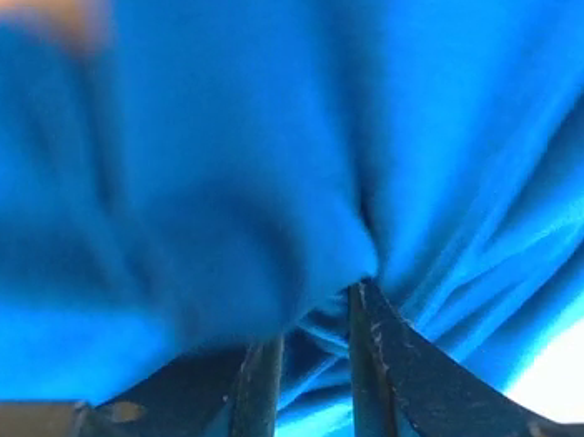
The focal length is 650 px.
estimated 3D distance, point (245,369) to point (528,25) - 8 cm.
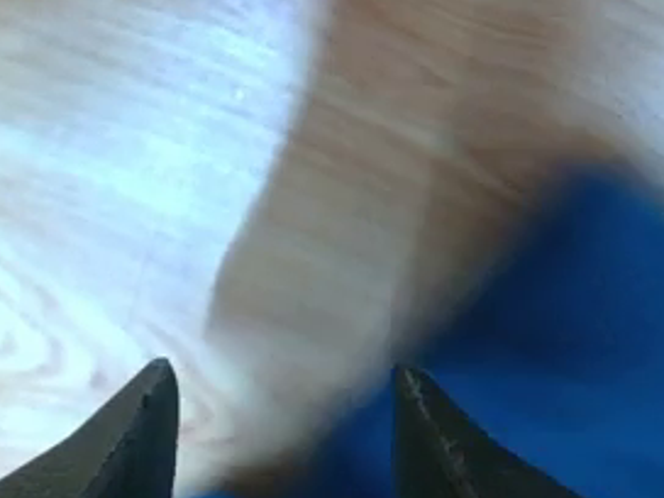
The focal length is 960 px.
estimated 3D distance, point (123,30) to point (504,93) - 6 cm.
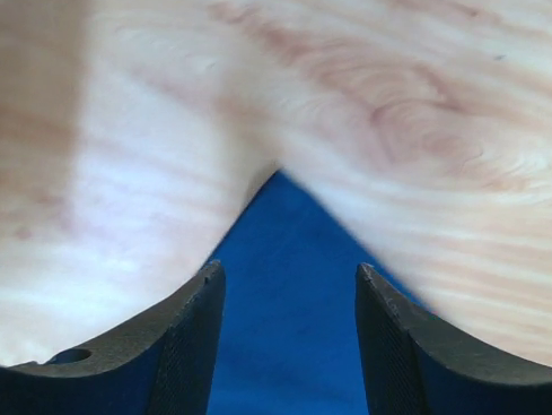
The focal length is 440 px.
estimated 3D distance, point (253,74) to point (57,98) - 9 cm.
